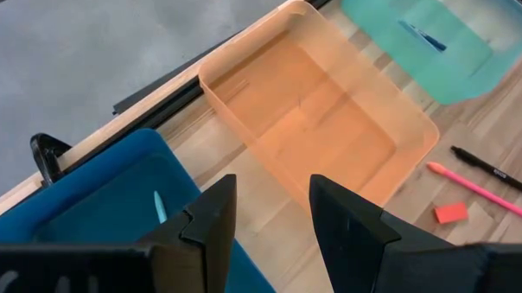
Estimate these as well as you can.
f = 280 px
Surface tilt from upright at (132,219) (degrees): 90
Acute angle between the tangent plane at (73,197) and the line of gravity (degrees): 6
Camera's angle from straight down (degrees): 18
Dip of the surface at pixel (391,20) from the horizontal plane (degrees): 90
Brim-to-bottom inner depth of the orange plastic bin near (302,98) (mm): 58
